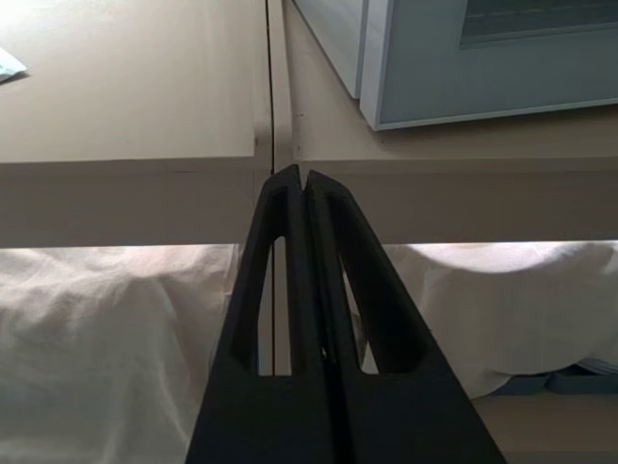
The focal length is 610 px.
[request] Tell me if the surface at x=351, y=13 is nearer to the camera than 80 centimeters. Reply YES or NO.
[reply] YES.
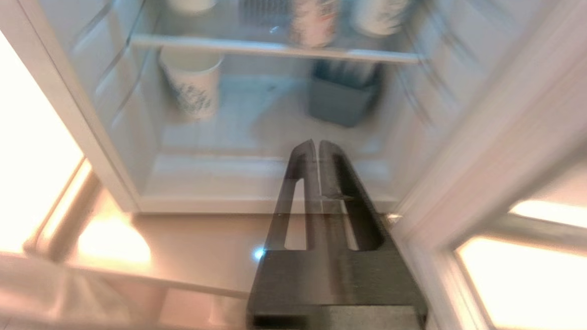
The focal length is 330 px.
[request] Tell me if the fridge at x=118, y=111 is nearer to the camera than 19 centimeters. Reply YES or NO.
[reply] NO.
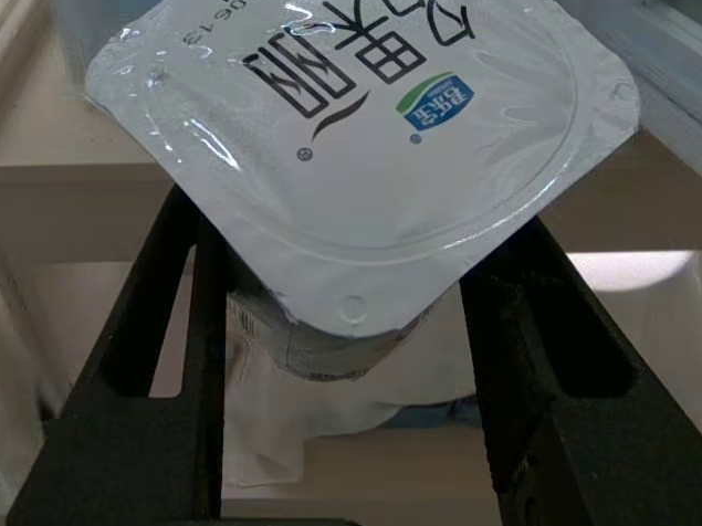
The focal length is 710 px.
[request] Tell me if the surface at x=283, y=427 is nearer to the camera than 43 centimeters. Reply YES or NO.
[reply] NO.
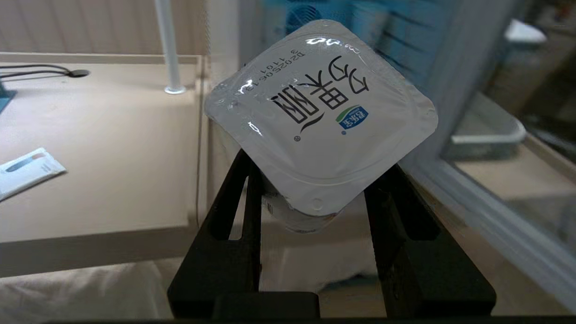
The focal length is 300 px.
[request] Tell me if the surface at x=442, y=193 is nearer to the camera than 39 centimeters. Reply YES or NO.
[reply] NO.
